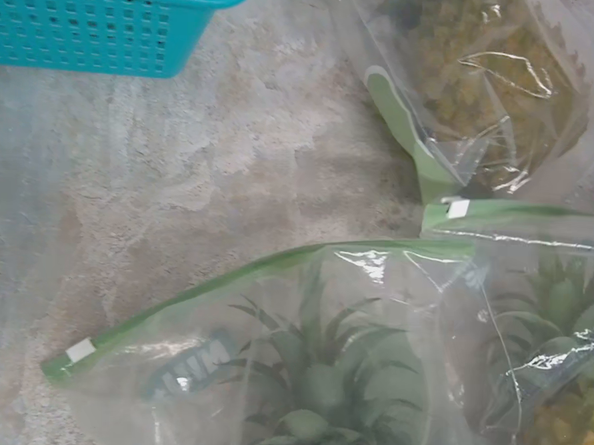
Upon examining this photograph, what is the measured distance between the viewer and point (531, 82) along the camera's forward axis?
0.318m

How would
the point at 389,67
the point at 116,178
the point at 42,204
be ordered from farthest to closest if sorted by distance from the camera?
the point at 389,67, the point at 116,178, the point at 42,204

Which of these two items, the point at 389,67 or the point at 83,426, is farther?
the point at 389,67

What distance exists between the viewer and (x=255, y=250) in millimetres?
312

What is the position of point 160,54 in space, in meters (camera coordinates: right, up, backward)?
(-0.093, 0.104, -0.308)

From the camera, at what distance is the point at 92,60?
30.7 cm

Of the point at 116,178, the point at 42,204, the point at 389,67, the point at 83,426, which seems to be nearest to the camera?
the point at 83,426

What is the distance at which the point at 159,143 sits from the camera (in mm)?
319

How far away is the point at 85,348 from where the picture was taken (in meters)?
0.248

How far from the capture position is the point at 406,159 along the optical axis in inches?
15.30

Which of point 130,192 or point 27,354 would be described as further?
point 130,192

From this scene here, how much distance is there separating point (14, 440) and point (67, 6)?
0.749 feet

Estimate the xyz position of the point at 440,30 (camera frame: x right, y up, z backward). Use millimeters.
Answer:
(105, 132, -354)

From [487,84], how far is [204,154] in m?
0.200

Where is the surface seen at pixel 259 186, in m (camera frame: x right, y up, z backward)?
(-0.029, 0.023, -0.331)

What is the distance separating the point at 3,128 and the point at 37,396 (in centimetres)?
16.2

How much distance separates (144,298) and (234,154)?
0.119 m

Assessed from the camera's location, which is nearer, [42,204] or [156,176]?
[42,204]

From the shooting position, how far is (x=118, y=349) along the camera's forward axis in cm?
25.6

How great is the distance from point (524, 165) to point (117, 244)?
0.278 metres

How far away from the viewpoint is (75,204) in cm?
28.3

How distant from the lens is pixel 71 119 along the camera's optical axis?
0.304m

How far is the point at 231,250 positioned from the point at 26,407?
0.490 ft
